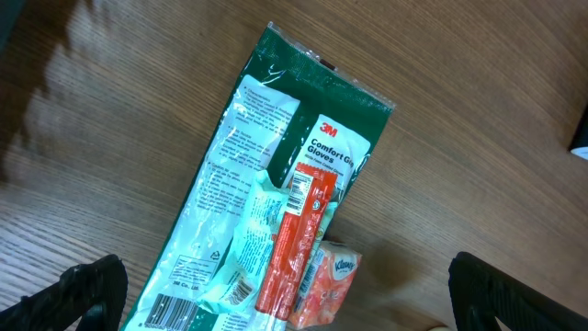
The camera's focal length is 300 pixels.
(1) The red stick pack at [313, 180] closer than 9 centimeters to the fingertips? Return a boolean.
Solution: False
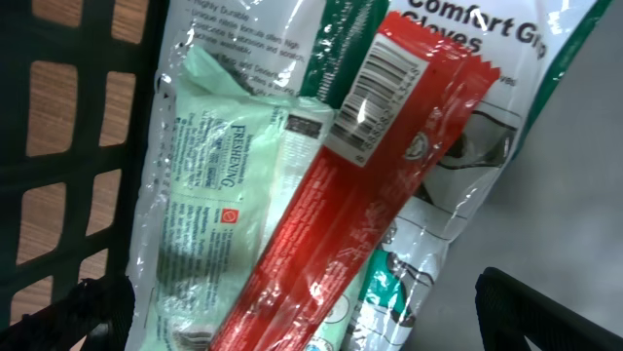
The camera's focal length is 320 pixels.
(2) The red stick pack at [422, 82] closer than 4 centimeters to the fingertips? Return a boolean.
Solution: False
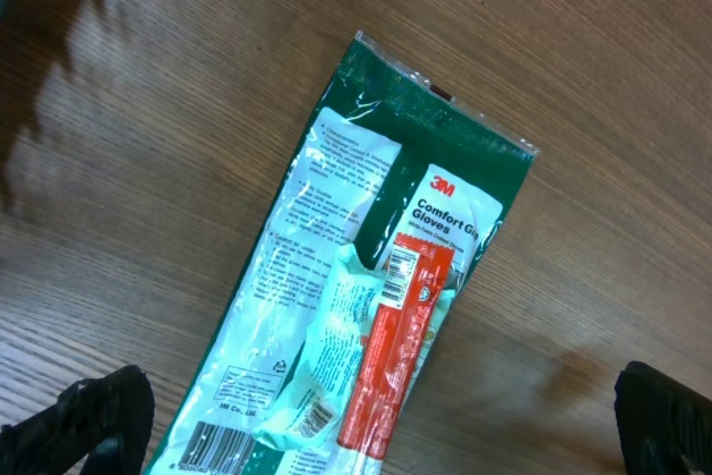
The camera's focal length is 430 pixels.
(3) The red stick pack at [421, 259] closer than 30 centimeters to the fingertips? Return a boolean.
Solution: True
